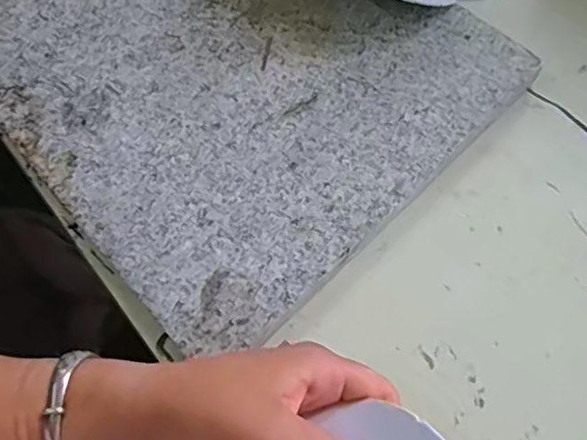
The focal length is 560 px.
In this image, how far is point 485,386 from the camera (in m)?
0.336

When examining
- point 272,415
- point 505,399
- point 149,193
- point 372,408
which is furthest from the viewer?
point 149,193

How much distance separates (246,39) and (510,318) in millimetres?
259

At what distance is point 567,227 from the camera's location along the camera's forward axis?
1.200ft

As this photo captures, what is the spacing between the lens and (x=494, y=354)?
0.341 meters

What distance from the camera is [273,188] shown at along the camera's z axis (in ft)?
1.185

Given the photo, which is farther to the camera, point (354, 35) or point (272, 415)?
point (354, 35)

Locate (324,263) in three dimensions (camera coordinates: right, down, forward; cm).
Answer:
(1.9, 2.4, 34.2)

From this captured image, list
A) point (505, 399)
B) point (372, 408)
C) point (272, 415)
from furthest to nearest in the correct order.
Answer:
point (505, 399), point (372, 408), point (272, 415)

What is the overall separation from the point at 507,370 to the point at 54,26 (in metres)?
0.400

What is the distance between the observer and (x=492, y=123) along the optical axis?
39.2 cm

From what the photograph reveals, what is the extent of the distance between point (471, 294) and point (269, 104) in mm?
179

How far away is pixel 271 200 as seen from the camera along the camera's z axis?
1.177ft

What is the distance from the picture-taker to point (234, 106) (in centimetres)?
38.5

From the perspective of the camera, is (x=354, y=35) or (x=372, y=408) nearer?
(x=372, y=408)

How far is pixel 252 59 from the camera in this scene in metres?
0.397

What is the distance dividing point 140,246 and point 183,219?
0.103 ft

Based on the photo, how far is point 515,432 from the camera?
32.5cm

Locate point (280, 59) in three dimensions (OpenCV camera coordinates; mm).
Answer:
(-10, -117, 395)

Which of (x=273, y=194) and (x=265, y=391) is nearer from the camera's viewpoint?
(x=265, y=391)

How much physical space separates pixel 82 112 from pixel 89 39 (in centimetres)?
6.8

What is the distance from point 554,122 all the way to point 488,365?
17.5 centimetres

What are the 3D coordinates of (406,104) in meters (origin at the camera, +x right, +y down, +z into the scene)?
(0.076, -0.079, 0.375)
